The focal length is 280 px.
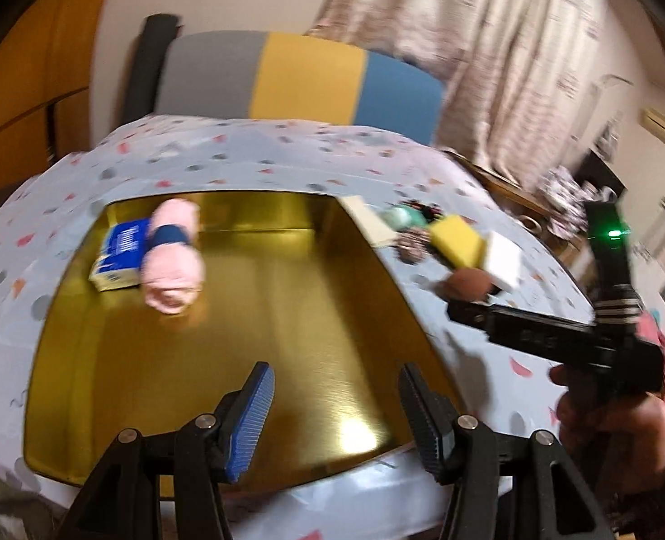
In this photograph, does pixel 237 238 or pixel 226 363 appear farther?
pixel 237 238

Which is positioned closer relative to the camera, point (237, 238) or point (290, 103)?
point (237, 238)

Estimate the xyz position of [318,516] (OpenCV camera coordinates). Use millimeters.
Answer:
(-9, 155, 124)

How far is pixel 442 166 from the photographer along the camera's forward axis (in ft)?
2.34

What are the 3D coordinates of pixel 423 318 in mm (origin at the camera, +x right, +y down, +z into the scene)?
(99, 51, 287)

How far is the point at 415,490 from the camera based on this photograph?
14.6 cm

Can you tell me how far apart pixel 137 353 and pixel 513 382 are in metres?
0.37

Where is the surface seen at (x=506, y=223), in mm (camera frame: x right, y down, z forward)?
(477, -137, 653)

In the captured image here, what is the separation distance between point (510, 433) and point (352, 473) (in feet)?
0.55

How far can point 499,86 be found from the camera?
3.052 ft

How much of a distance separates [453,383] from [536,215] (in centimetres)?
148.9

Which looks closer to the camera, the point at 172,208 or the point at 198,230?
the point at 172,208

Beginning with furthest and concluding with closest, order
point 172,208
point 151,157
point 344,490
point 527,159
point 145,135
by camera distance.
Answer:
point 527,159, point 145,135, point 151,157, point 172,208, point 344,490

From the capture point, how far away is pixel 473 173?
1.06 meters

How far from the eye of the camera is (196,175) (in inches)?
15.99

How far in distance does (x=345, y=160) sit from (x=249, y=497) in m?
0.72

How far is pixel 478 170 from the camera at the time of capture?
41.92 inches

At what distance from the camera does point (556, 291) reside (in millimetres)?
475

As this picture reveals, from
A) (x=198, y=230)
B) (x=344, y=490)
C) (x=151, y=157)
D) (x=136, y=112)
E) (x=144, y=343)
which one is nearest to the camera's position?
(x=344, y=490)

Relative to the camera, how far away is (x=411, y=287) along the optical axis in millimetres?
324

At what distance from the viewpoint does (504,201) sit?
112.8 centimetres

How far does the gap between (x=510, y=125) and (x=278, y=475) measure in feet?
5.17

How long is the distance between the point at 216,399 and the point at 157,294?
0.10 m
